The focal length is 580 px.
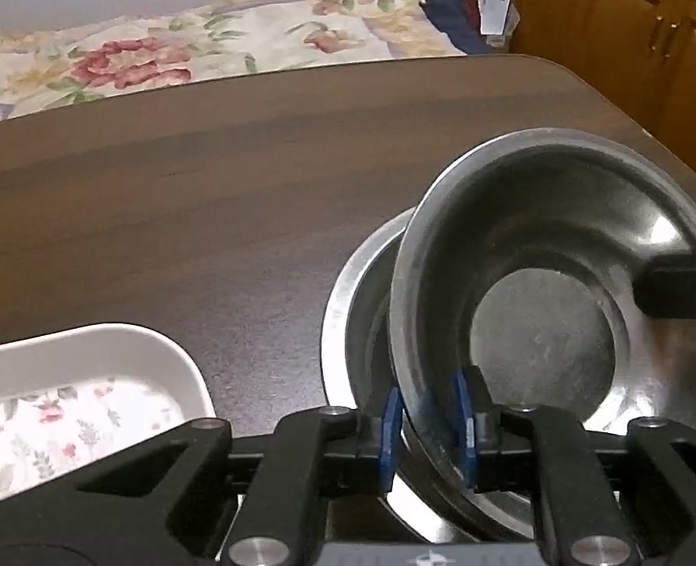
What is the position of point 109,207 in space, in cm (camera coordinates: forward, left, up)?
(31.4, 14.0, 4.1)

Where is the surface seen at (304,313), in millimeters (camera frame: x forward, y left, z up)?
(265, 20, -14)

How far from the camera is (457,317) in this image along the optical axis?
0.602ft

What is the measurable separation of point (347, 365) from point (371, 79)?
32.9 cm

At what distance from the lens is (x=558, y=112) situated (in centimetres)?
42.5

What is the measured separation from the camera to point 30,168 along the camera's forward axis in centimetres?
34.0

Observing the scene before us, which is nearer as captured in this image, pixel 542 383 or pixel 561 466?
pixel 561 466

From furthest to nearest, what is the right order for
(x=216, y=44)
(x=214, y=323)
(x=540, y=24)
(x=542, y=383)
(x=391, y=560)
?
(x=540, y=24) > (x=216, y=44) > (x=214, y=323) > (x=542, y=383) > (x=391, y=560)

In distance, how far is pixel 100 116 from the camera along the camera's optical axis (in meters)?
0.39

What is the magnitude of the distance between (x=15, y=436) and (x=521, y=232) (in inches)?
7.97

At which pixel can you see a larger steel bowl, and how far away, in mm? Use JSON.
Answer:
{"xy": [360, 316], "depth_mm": 184}

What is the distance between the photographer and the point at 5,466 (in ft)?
0.59

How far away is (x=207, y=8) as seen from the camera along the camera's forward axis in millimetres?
1327

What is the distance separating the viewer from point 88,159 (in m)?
0.35

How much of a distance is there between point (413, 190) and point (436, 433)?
217 mm

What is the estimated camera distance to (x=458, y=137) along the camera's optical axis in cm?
38.6

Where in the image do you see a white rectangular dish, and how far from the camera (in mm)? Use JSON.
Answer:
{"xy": [26, 410], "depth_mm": 198}

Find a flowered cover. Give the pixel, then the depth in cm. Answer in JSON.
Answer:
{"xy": [158, 60], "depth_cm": 108.9}

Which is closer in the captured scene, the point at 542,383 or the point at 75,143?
the point at 542,383

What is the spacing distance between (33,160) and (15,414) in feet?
0.71

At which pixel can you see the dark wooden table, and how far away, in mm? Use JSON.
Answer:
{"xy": [120, 215], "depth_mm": 310}
